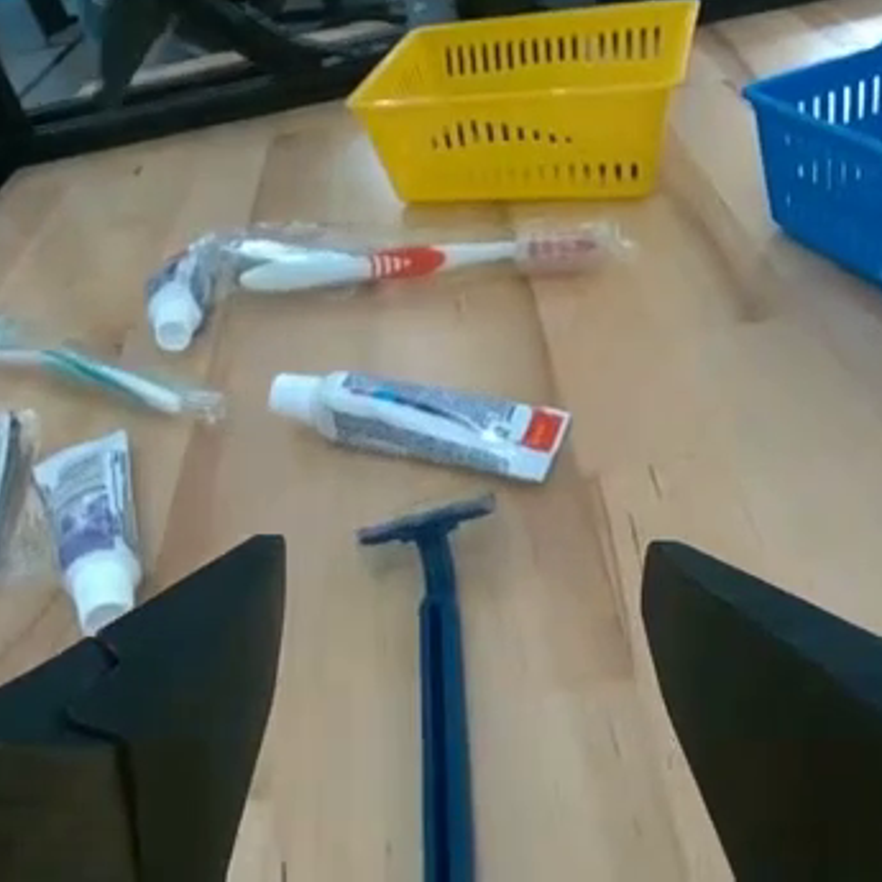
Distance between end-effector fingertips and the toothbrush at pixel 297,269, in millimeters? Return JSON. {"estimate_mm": 280}
